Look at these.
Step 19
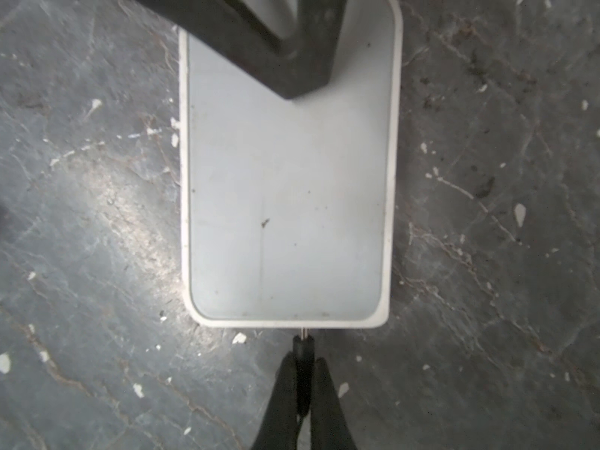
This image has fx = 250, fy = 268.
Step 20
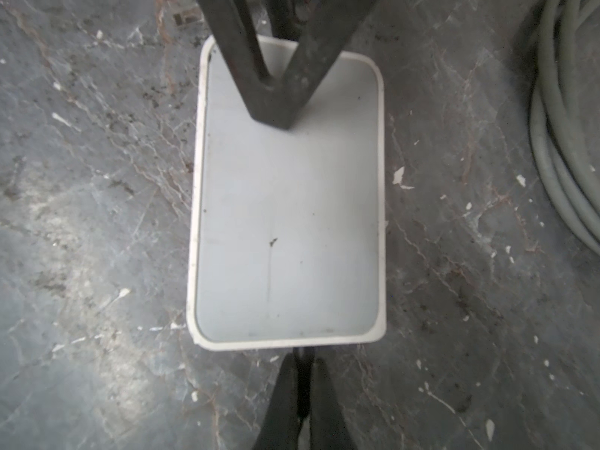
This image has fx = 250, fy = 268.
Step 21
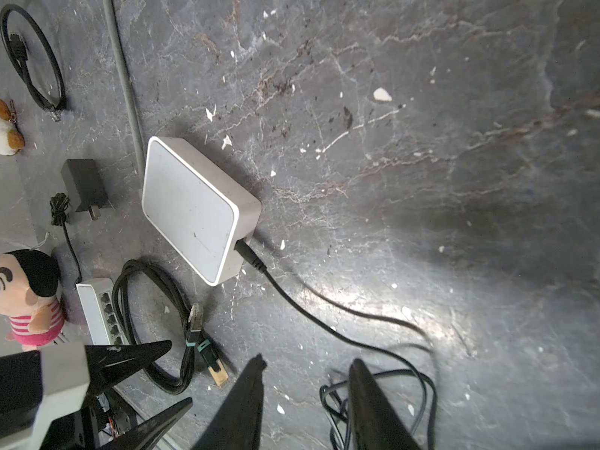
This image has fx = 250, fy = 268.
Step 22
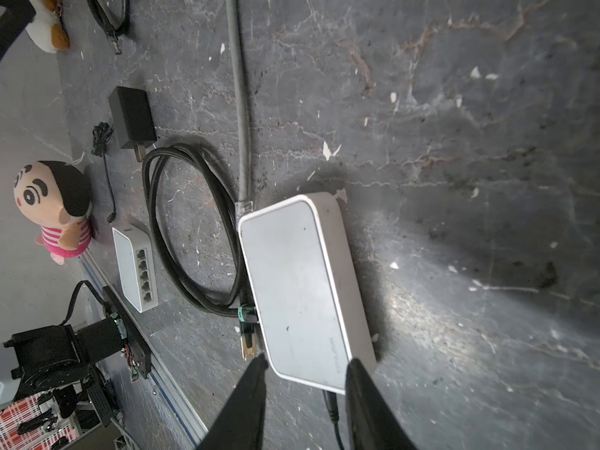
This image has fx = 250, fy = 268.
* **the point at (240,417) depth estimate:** 2.6 in.
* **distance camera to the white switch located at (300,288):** 5.7 in.
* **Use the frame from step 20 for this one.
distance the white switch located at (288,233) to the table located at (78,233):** 3.2 in.
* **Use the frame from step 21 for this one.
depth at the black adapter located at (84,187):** 11.7 in.
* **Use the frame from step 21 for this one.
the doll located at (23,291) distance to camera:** 17.2 in.
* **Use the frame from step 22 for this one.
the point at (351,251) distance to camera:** 5.7 in.
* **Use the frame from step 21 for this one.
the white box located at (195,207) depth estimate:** 7.1 in.
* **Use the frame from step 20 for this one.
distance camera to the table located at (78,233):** 3.9 in.
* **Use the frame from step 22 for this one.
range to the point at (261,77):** 6.4 in.
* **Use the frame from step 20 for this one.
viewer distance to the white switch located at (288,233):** 3.5 in.
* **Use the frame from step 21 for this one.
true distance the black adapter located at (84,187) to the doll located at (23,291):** 11.8 in.
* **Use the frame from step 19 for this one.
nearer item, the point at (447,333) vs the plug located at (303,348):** The plug located at (303,348).
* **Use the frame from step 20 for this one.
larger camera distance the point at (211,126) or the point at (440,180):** The point at (440,180).
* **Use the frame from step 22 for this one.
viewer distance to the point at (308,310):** 5.6 in.
